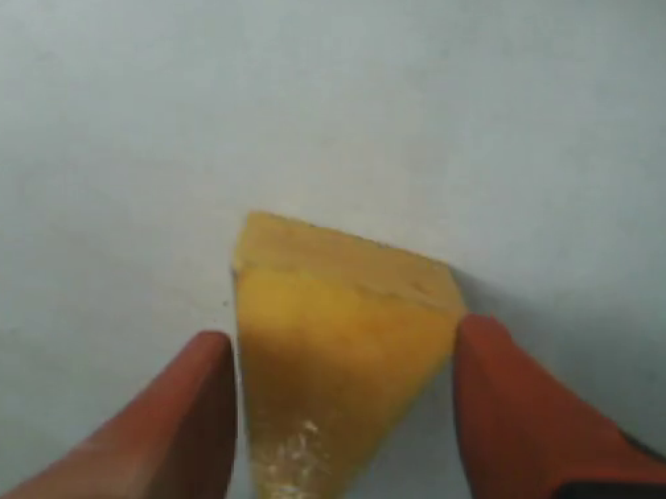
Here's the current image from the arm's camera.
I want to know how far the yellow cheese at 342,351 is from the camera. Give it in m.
0.129
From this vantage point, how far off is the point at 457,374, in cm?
11.8
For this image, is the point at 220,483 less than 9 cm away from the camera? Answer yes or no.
no
